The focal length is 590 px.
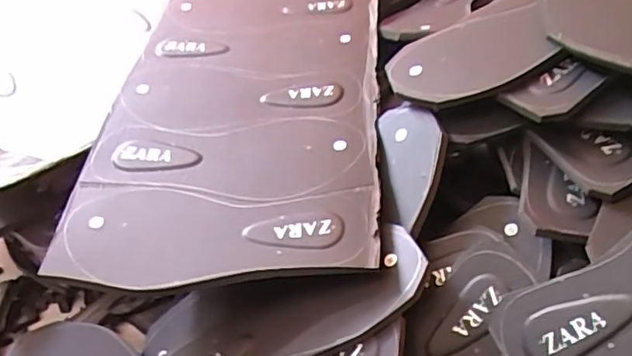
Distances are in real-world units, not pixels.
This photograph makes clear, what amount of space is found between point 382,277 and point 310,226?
0.07 m

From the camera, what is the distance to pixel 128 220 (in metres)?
0.50

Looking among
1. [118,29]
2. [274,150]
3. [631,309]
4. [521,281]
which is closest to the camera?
[631,309]

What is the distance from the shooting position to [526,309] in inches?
16.38

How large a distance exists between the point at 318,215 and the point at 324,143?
0.09m

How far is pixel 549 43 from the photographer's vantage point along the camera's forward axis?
472 millimetres

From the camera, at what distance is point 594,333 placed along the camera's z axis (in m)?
0.38

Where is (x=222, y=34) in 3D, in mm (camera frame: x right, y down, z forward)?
(-107, -168, 700)

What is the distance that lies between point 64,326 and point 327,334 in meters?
0.27

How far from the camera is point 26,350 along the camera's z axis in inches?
22.57

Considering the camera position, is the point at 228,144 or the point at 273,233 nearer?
the point at 273,233

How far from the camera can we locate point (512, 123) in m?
0.48

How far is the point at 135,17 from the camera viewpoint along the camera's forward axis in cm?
80.2

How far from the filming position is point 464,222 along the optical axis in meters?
0.50

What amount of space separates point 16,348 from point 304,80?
1.230 feet

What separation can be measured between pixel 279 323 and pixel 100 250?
0.15 metres

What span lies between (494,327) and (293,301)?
0.16 metres

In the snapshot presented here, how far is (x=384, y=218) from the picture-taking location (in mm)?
480

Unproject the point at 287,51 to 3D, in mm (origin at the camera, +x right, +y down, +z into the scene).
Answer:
(-29, -133, 627)

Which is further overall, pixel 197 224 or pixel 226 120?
pixel 226 120

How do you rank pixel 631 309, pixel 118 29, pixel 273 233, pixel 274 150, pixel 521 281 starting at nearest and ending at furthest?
pixel 631 309 < pixel 521 281 < pixel 273 233 < pixel 274 150 < pixel 118 29

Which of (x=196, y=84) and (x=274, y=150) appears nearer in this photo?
(x=274, y=150)

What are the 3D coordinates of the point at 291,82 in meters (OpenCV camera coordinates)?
(-0.024, -0.097, 0.602)
